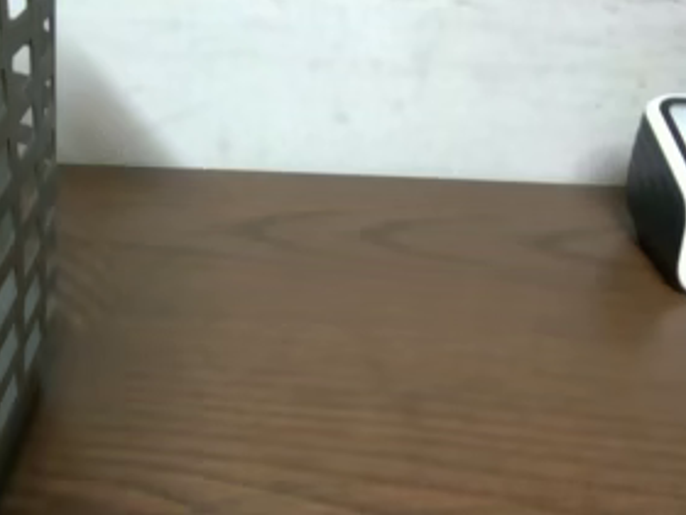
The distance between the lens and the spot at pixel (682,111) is 51 cm.
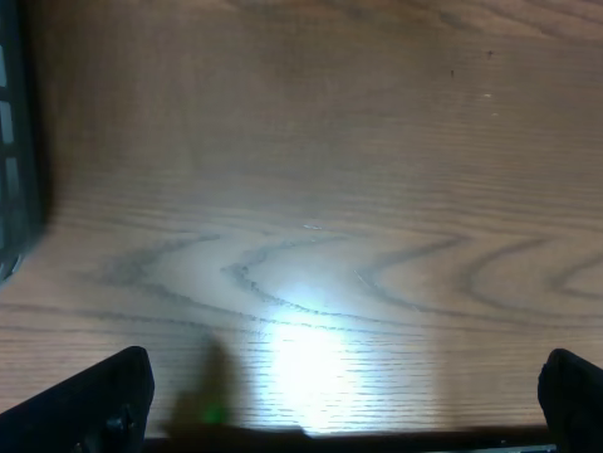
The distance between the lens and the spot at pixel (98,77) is 33 cm.
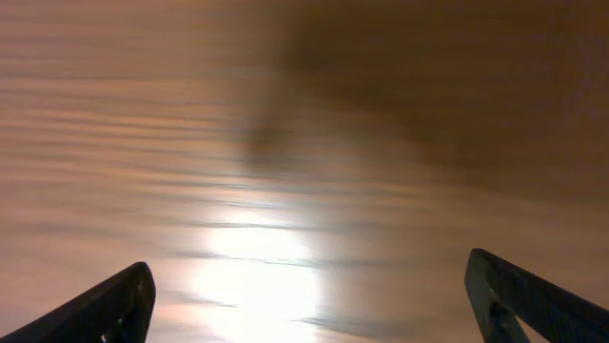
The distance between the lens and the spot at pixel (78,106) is 14 cm.
